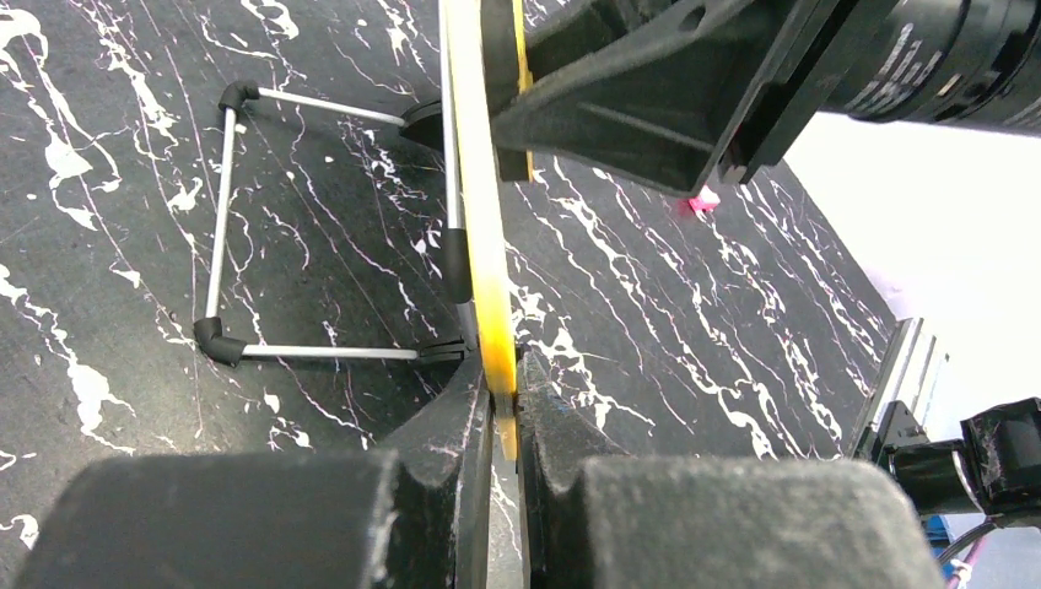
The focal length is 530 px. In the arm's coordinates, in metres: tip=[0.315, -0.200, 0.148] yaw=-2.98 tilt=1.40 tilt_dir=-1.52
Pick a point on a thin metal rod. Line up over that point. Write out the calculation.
Thin metal rod: at (269, 92)
Where the gripper would land: (349, 453)
Offset right in the picture ≈ -0.078 m
Offset up in the picture ≈ 0.194 m
Picture right, in the arm's axes = (cos(yaw), sin(yaw)) = (cos(-2.98), sin(-2.98)) = (-0.987, -0.161)
Picture up, in the arm's axes = (-sin(yaw), cos(yaw)) = (0.161, -0.987)
Move = offset right × picture right + offset up × picture up = -0.078 × (-0.987, -0.161) + 0.194 × (0.161, -0.987) = (0.108, -0.179) m
Goal = tip + move = (0.315, -0.200) + (0.108, -0.179) = (0.423, -0.379) m
Distance to move = √(0.108² + (-0.179)²) = 0.209 m
Lined up before the move (within 0.02 m)? 0.209 ≥ 0.02, so no
